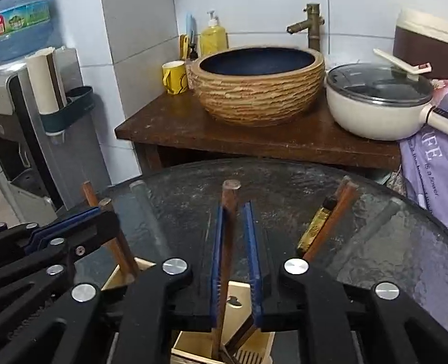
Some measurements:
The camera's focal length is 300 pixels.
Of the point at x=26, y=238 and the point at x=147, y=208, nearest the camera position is the point at x=26, y=238.
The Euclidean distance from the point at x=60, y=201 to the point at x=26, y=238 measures eight hundred eighty-one millimetres.
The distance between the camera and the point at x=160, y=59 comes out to one thousand twelve millimetres.
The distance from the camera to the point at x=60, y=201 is eight hundred ninety-six millimetres.
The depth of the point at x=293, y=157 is six hundred eighty-two millimetres.
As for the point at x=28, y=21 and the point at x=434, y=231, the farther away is the point at x=28, y=21.
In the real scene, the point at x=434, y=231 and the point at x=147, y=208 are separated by five hundred twenty-one millimetres, point to point.
